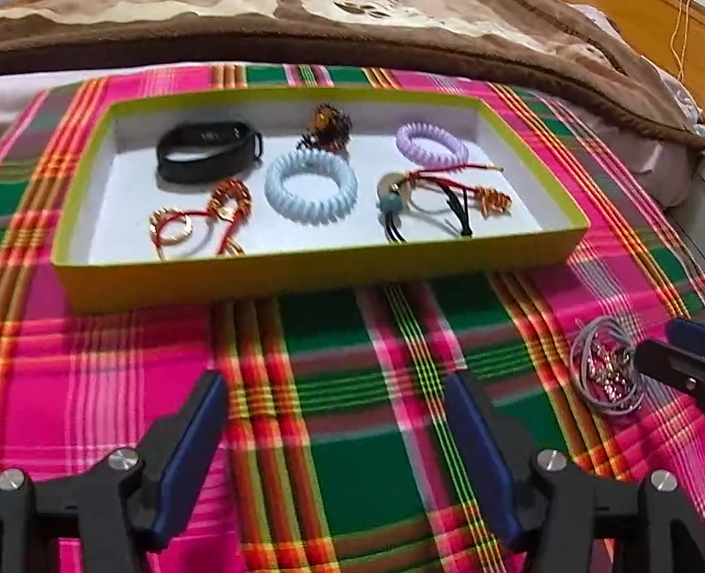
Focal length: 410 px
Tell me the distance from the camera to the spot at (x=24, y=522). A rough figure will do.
48 mm
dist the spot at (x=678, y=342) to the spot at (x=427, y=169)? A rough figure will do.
201 mm
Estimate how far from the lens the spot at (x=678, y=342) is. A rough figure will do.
196 mm
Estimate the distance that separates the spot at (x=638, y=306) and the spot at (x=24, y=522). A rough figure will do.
309 mm
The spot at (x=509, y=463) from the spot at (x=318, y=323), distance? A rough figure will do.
117 mm
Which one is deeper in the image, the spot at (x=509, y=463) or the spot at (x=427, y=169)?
the spot at (x=427, y=169)
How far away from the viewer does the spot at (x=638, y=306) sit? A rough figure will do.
228 mm
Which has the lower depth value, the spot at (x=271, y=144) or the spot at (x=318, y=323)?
the spot at (x=318, y=323)
